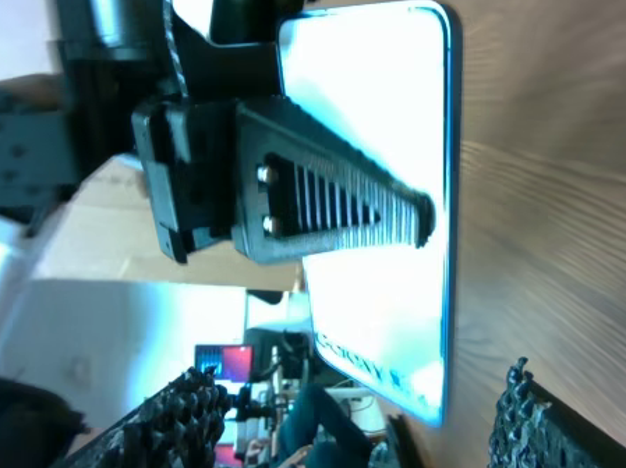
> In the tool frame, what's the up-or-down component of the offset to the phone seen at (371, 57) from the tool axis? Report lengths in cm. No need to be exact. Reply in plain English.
In the eye-in-hand camera, the up/down gap between the gripper's aim and the phone seen at (371, 57) is 6 cm up.
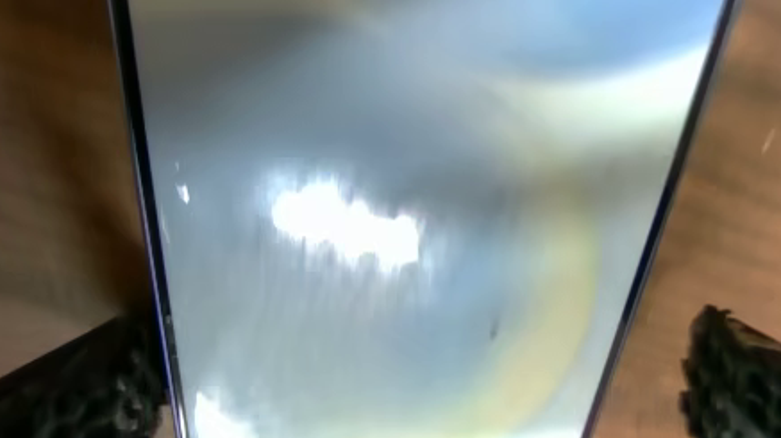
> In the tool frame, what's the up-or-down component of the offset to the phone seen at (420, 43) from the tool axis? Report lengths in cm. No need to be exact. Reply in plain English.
In the eye-in-hand camera, the up/down gap between the gripper's aim and the phone seen at (420, 43) is 5 cm up.
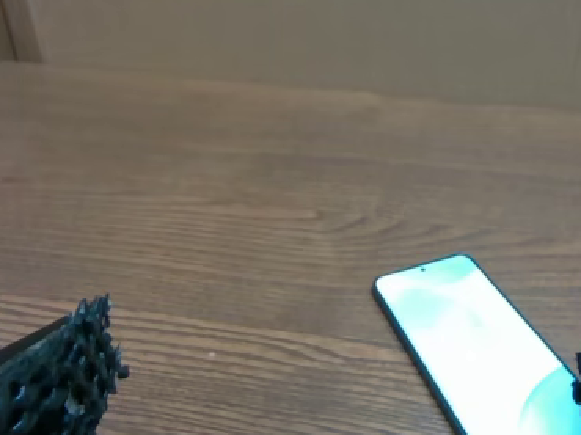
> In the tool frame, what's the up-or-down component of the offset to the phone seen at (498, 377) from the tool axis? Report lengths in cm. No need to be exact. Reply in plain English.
In the eye-in-hand camera, the up/down gap between the gripper's aim and the phone seen at (498, 377) is 16 cm down.
